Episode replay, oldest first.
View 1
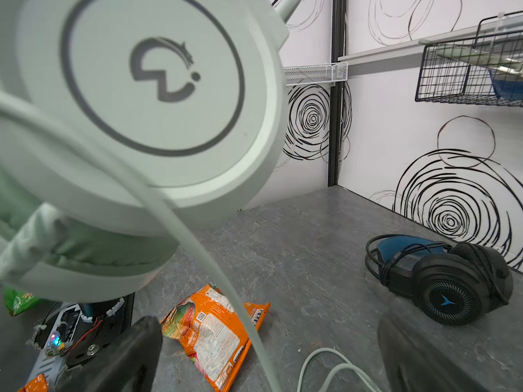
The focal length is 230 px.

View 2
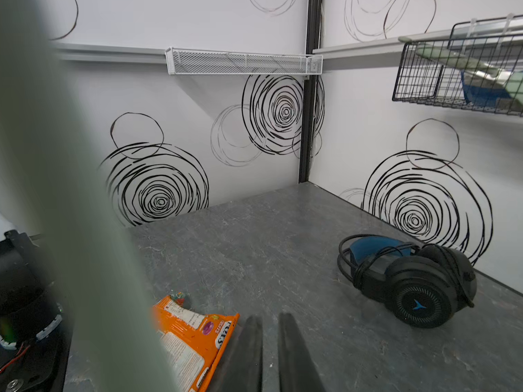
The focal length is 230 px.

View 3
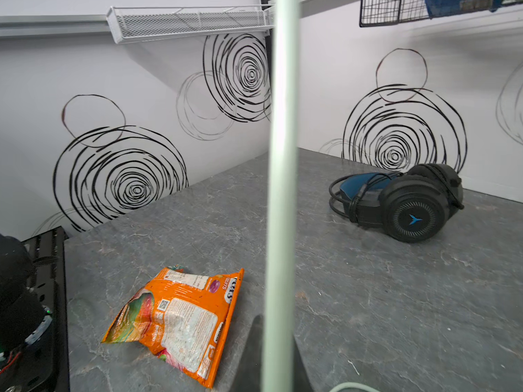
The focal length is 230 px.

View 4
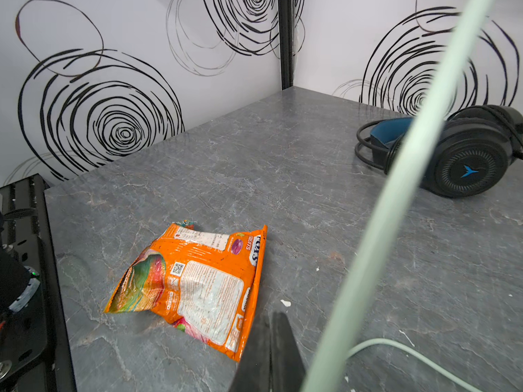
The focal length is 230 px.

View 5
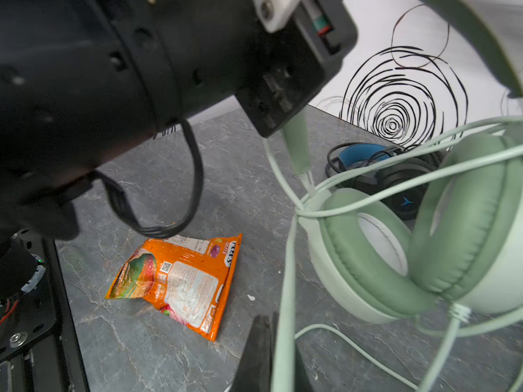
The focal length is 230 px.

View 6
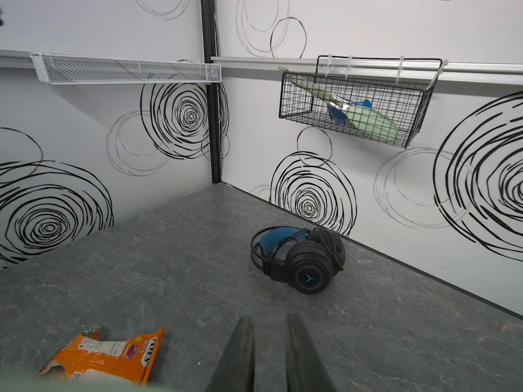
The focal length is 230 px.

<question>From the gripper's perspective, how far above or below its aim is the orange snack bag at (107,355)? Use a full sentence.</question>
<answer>Relative to where the jaws point in the wrist view, the orange snack bag at (107,355) is 24.3 cm down.</answer>
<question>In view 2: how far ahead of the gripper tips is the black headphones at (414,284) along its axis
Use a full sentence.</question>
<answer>The along-axis distance from the fingertips to the black headphones at (414,284) works out to 18.3 cm.</answer>
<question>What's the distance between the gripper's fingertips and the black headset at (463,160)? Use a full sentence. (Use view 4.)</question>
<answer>Measured from the fingertips, the black headset at (463,160) is 33.3 cm away.</answer>
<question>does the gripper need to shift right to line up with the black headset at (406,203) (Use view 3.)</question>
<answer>yes</answer>
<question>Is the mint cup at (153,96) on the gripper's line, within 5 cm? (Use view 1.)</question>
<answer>no</answer>
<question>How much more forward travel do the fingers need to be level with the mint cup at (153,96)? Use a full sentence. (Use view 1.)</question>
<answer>The gripper's remaining advance to be level with the mint cup at (153,96) is 1.5 cm.</answer>
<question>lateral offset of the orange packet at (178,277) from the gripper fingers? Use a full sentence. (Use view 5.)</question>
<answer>To line the gripper up with the orange packet at (178,277), it needs to move 10.9 cm left.</answer>
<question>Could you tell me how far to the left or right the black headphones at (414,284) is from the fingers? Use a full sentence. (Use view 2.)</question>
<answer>The left/right gap between the gripper fingers and the black headphones at (414,284) measures 21.8 cm right.</answer>
